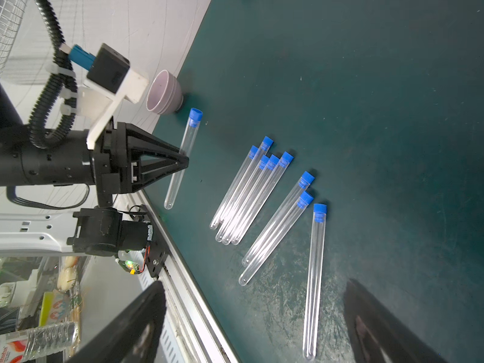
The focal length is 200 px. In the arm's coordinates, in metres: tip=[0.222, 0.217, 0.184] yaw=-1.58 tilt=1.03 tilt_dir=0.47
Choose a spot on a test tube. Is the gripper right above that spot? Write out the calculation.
Test tube: at (193, 124)
Going straight down, the gripper lands at: (348, 280)
Offset right in the image: about -0.134 m
Offset up in the image: about 0.175 m
Image right, in the arm's axes = (cos(yaw), sin(yaw)) = (cos(-1.58), sin(-1.58)) = (-0.009, -1.000)
Image up, in the arm's axes = (-sin(yaw), cos(yaw)) = (1.000, -0.009)
Move = offset right * image right + offset up * image up = -0.134 * (-0.009, -1.000) + 0.175 * (1.000, -0.009) = (0.176, 0.132) m
New position = tip + move = (0.222, 0.217) + (0.176, 0.132) = (0.398, 0.349) m
Length of the move = sqrt(0.176^2 + 0.132^2) = 0.220 m
Lined up (within 0.02 m)? 0.220 >= 0.02, so no
